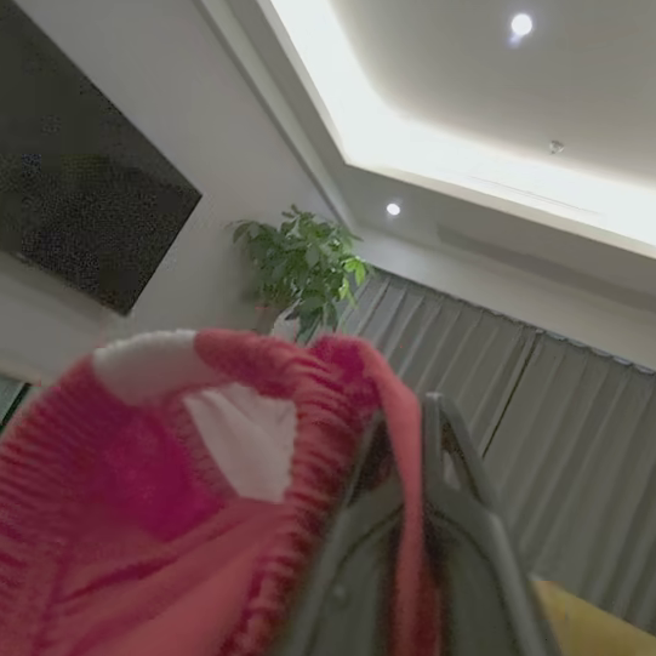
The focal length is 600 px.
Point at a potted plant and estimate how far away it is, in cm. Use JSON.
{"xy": [309, 272], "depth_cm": 341.3}
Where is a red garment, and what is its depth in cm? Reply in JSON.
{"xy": [89, 508], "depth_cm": 11.6}
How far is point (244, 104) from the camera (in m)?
3.020
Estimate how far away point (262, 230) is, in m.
3.402
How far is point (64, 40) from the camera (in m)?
2.142
